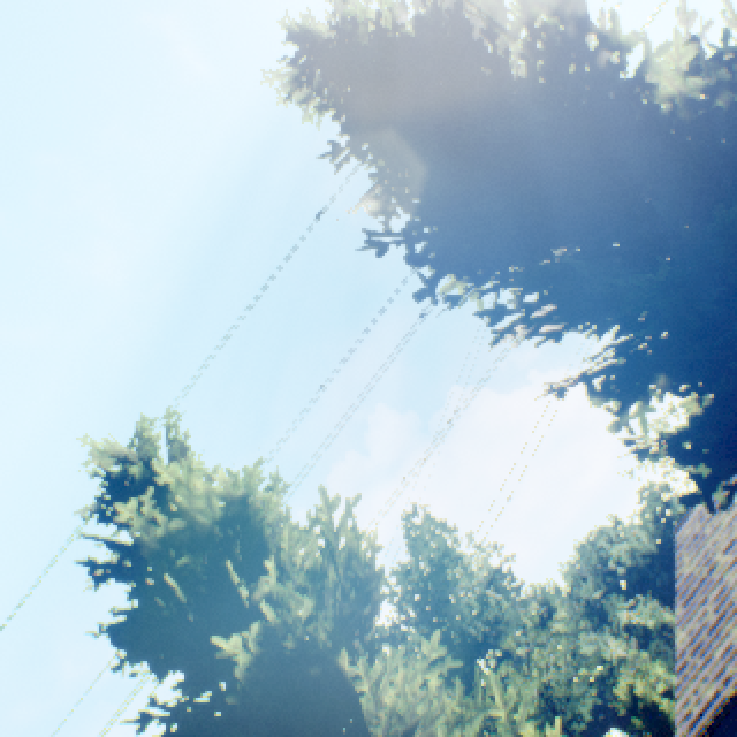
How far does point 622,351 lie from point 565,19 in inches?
126

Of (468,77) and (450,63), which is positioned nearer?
(450,63)

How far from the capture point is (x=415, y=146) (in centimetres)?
685

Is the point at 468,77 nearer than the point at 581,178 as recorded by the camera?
No

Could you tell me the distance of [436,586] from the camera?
8174 centimetres

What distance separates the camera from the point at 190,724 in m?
6.90

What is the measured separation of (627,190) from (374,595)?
4.76m

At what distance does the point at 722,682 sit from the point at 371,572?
66.7 feet

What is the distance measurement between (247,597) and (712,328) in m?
5.08

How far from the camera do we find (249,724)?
21.4 feet

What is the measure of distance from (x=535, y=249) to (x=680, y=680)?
22.7 meters

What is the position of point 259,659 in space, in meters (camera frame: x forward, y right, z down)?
(6.51, -0.91, 2.36)

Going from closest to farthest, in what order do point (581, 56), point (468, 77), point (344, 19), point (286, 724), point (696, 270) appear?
point (696, 270)
point (286, 724)
point (581, 56)
point (468, 77)
point (344, 19)

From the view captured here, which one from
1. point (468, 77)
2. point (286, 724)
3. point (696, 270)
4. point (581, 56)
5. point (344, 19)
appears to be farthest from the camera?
point (344, 19)

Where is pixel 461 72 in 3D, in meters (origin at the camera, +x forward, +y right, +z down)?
(7.08, 0.94, -3.01)

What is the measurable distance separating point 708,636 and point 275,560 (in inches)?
856

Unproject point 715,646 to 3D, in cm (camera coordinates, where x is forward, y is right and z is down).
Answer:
(2459, 1087, 844)

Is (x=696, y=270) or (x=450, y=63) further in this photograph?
(x=450, y=63)

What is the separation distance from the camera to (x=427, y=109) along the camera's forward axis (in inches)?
287

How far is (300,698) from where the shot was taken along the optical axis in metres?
6.74

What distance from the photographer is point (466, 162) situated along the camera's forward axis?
6360 mm

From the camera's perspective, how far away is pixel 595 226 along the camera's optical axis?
274 inches

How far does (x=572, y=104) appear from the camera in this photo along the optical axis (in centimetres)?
595
